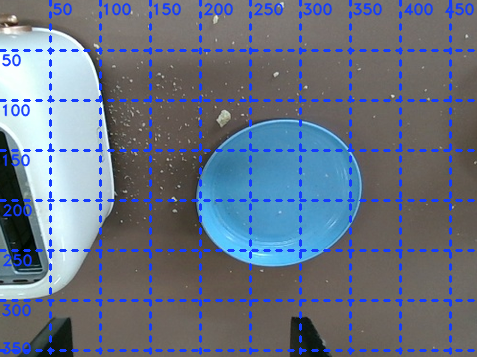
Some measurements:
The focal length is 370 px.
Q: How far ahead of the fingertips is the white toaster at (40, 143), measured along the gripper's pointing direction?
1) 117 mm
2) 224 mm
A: 1) 117 mm
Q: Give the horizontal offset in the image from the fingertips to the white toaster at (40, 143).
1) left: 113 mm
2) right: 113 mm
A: 1) left: 113 mm
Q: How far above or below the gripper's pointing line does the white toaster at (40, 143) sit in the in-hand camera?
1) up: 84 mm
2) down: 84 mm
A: 1) up: 84 mm
